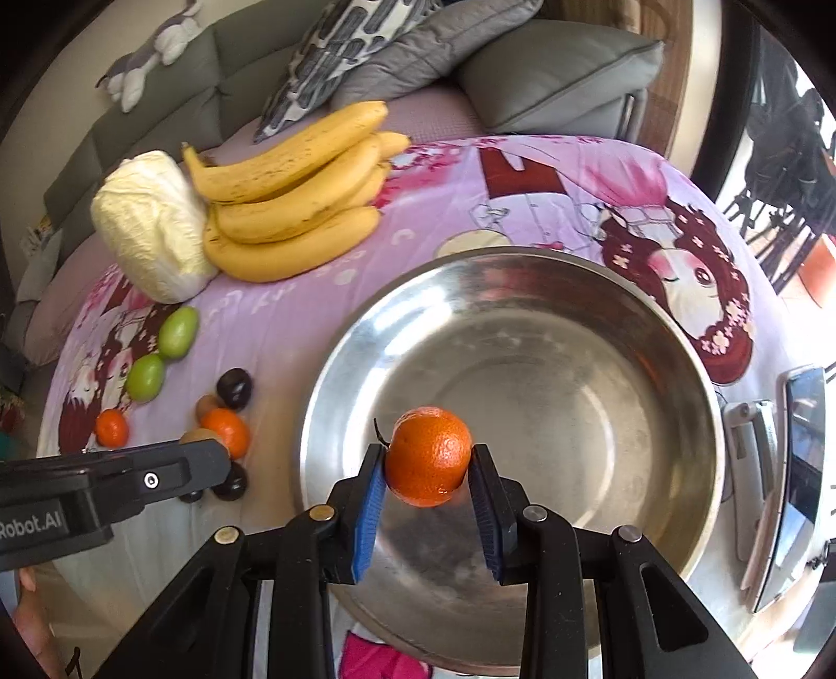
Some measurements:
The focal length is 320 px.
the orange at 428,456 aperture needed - 2.8 cm
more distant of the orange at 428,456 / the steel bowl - the steel bowl
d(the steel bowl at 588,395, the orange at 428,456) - 12.3 cm
